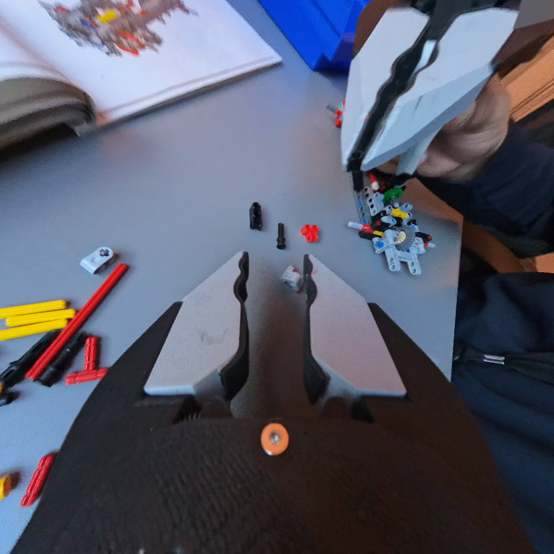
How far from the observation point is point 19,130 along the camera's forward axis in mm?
120

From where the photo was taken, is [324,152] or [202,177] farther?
[324,152]

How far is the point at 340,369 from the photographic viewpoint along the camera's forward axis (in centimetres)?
6.8

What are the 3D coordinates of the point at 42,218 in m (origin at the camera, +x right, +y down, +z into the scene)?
(-0.127, -0.032, 0.126)

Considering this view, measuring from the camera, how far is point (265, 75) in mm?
274

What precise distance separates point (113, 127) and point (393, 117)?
0.180 m

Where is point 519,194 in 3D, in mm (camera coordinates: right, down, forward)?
(280, -96, 269)

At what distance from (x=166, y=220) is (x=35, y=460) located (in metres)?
0.132

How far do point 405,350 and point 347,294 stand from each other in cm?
3.1

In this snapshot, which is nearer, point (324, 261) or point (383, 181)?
point (324, 261)

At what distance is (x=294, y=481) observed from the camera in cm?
4.4

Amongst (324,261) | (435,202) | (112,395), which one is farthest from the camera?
(435,202)

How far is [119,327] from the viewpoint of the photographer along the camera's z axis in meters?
0.125

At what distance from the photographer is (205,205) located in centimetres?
17.6

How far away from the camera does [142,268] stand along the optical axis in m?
0.141

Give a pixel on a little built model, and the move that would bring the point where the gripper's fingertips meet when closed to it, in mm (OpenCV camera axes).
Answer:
(395, 233), offset (122, -29, 85)

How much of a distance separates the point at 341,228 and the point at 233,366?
20.5 cm

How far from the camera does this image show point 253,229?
0.187m
